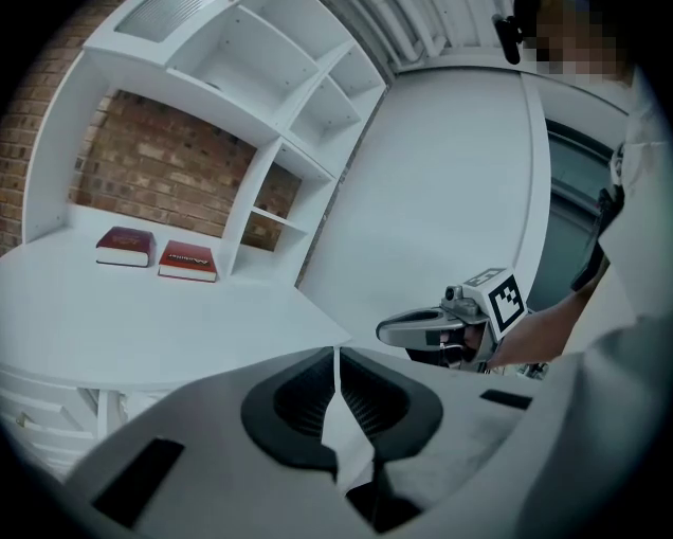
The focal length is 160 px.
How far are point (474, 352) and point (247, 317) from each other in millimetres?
446

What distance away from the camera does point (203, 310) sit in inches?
11.70

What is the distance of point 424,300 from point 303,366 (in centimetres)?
75.1

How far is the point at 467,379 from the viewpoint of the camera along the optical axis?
53mm

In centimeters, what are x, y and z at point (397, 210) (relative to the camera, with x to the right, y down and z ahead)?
(33.0, -32.3, 80.9)

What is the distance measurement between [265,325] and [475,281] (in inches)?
16.90

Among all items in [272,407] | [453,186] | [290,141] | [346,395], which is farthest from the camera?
[453,186]

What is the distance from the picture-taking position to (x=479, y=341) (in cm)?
14.0

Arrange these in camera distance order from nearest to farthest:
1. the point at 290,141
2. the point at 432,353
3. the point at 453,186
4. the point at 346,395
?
the point at 346,395 → the point at 432,353 → the point at 290,141 → the point at 453,186

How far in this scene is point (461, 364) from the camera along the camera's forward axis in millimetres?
158

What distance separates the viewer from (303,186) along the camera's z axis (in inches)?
29.15

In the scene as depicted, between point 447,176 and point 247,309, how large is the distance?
1029 mm

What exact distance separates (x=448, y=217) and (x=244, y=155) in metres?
0.983

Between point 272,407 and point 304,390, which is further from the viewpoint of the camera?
point 304,390

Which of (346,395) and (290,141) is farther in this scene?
(290,141)

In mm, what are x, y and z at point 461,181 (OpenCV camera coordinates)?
(617, -434, 610)

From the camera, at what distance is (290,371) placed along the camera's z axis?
0.236ft

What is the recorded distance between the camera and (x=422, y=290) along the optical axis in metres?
0.696

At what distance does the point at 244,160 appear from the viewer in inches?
23.09

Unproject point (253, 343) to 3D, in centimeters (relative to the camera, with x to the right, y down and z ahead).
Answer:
(-17.2, 15.3, 29.2)

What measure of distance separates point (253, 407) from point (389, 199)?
3.183 ft

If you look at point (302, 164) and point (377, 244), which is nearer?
point (302, 164)

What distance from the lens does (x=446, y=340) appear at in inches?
6.23
